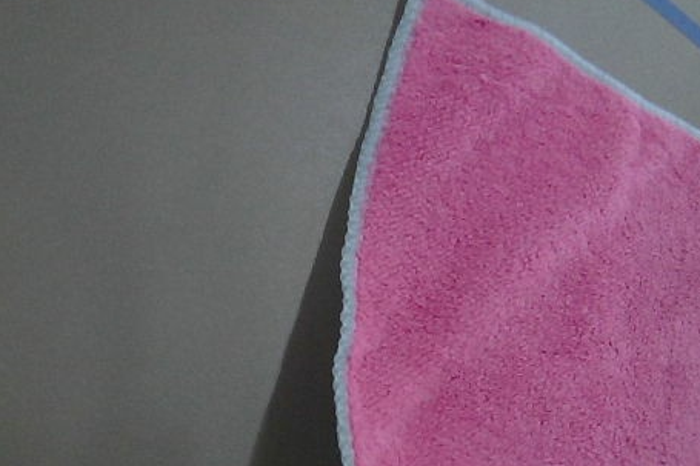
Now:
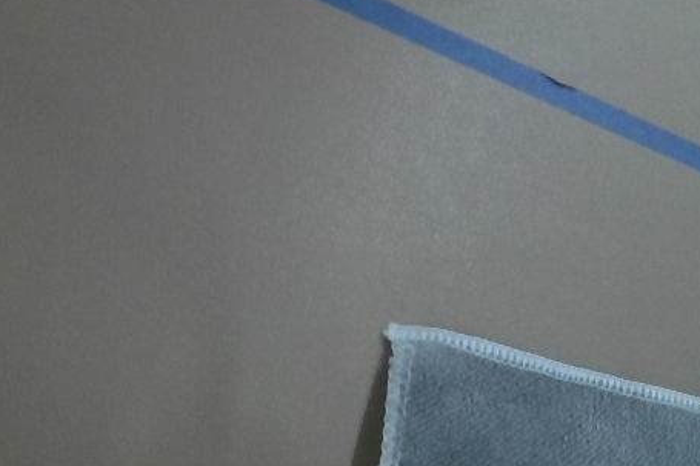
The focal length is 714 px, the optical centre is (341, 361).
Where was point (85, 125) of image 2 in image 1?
out of view
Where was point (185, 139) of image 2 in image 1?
out of view
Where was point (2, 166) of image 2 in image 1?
out of view
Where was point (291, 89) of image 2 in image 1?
out of view
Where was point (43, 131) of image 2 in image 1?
out of view
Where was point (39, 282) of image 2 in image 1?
out of view
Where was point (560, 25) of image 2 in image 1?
out of view
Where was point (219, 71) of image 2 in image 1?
out of view
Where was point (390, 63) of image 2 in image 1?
out of view
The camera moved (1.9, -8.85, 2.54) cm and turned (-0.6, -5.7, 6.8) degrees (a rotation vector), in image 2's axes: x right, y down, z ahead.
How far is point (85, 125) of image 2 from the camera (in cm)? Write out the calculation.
Match in image 1: out of view, so can't triangulate
Depth by eye ≈ 18.7 cm
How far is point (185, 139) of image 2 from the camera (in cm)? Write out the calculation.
Match in image 1: out of view, so can't triangulate
Depth by eye ≈ 19.6 cm
